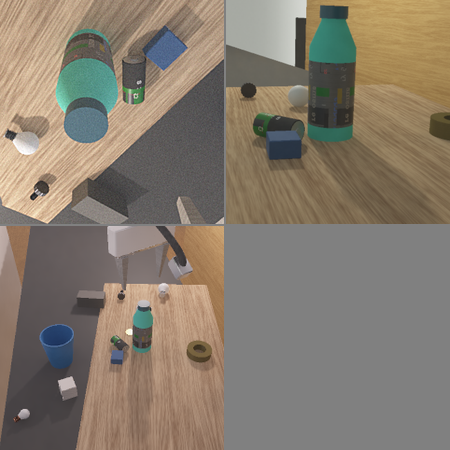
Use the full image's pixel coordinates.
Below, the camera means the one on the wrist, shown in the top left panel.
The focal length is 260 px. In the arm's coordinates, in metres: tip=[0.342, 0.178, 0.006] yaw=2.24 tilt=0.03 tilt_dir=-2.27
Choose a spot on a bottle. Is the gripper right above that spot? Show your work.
Bottle: pixel (87, 86)
Where the gripper would land: (89, 135)
Offset right in the image ≈ -0.002 m
Offset up in the image ≈ 0.025 m
Image right, in the arm's axes = (cos(yaw), sin(yaw)) = (cos(2.24), sin(2.24)) = (-0.620, 0.784)
Image up, in the arm's axes = (-sin(yaw), cos(yaw)) = (-0.784, -0.620)
Move = offset right × image right + offset up × image up = -0.002 × (-0.620, 0.784) + 0.025 × (-0.784, -0.620) = (-0.018, -0.017) m
Target = tip + move = (0.342, 0.178) + (-0.018, -0.017) = (0.324, 0.161) m
Length of the move = √((-0.018)² + (-0.017)²) = 0.025 m
Lined up (within 0.02 m)? 0.025 ≥ 0.02, so no
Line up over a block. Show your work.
Block: pixel (164, 48)
Where the gripper would land: (89, 135)
Offset right in the image ≈ 0.076 m
Offset up in the image ≈ 0.017 m
Image right, in the arm's axes = (cos(yaw), sin(yaw)) = (cos(2.24), sin(2.24)) = (-0.620, 0.784)
Image up, in the arm's axes = (-sin(yaw), cos(yaw)) = (-0.784, -0.620)
Move = offset right × image right + offset up × image up = 0.076 × (-0.620, 0.784) + 0.017 × (-0.784, -0.620) = (-0.060, 0.049) m
Target = tip + move = (0.342, 0.178) + (-0.060, 0.049) = (0.282, 0.227) m
Length of the move = √((-0.060)² + 0.049²) = 0.077 m
Lined up already (within 0.02 m)? 0.077 ≥ 0.02, so no
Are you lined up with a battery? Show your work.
Battery: pixel (133, 79)
Where the gripper would land: (89, 135)
Offset right in the image ≈ 0.046 m
Offset up in the image ≈ -0.014 m (measured in the arm's xy plane; from this camera angle, the point appears above the landing spot)
Image right, in the arm's axes = (cos(yaw), sin(yaw)) = (cos(2.24), sin(2.24)) = (-0.620, 0.784)
Image up, in the arm's axes = (-sin(yaw), cos(yaw)) = (-0.784, -0.620)
Move = offset right × image right + offset up × image up = 0.046 × (-0.620, 0.784) + (-0.014) × (-0.784, -0.620) = (-0.018, 0.045) m
Target = tip + move = (0.342, 0.178) + (-0.018, 0.045) = (0.324, 0.223) m
Length of the move = √((-0.018)² + 0.045²) = 0.048 m
Lined up (within 0.02 m)? 0.048 ≥ 0.02, so no
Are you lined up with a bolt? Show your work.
Bolt: pixel (40, 189)
Where the gripper would land: (89, 135)
Offset right in the image ≈ -0.077 m
Offset up in the image ≈ -0.203 m
Image right, in the arm's axes = (cos(yaw), sin(yaw)) = (cos(2.24), sin(2.24)) = (-0.620, 0.784)
Image up, in the arm's axes = (-sin(yaw), cos(yaw)) = (-0.784, -0.620)
Move = offset right × image right + offset up × image up = -0.077 × (-0.620, 0.784) + (-0.203) × (-0.784, -0.620) = (0.207, 0.065) m
Target = tip + move = (0.342, 0.178) + (0.207, 0.065) = (0.549, 0.243) m
Length of the move = √(0.207² + 0.065²) = 0.217 m
Lined up (within 0.02 m)? 0.217 ≥ 0.02, so no
